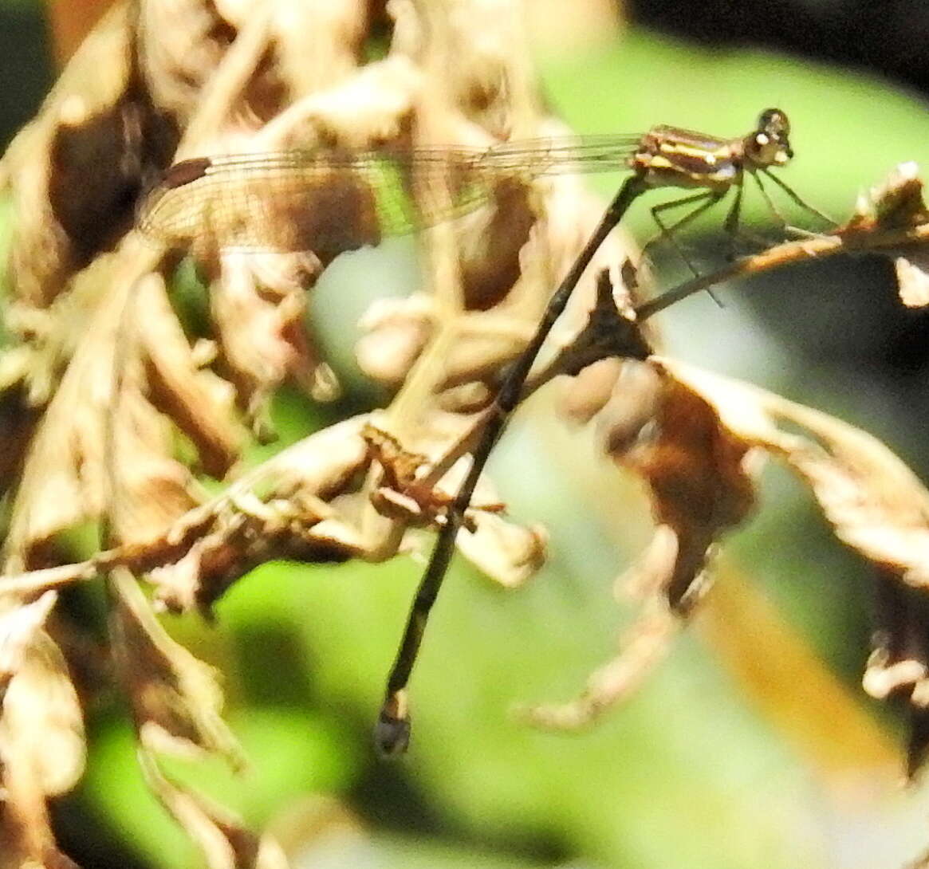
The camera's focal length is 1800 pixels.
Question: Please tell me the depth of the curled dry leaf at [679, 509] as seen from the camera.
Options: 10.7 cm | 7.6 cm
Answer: 10.7 cm

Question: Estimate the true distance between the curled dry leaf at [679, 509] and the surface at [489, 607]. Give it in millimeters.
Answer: 17 mm

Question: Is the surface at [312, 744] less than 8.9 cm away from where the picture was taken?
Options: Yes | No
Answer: No

